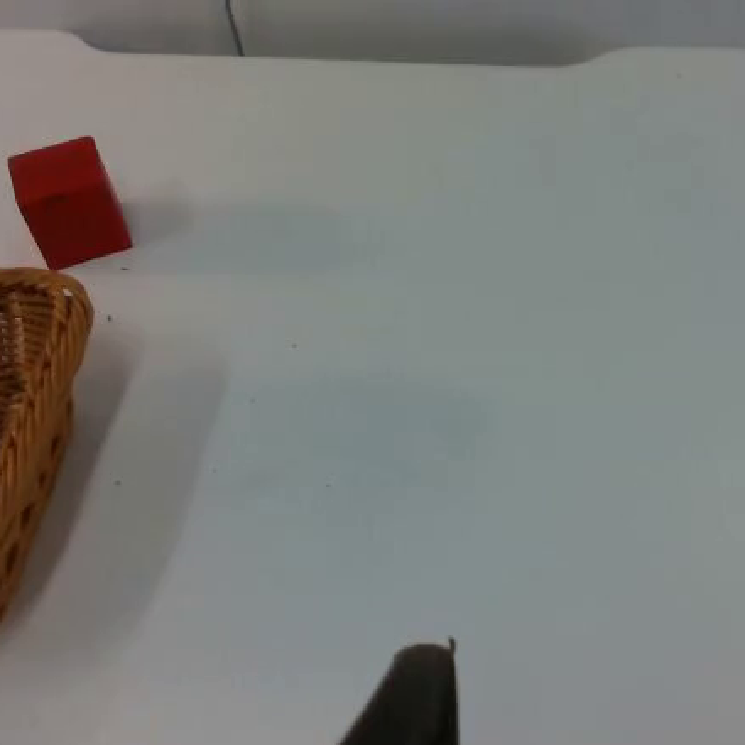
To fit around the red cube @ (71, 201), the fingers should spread 4.9 centimetres.
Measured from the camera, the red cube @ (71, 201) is 57.5 centimetres away.
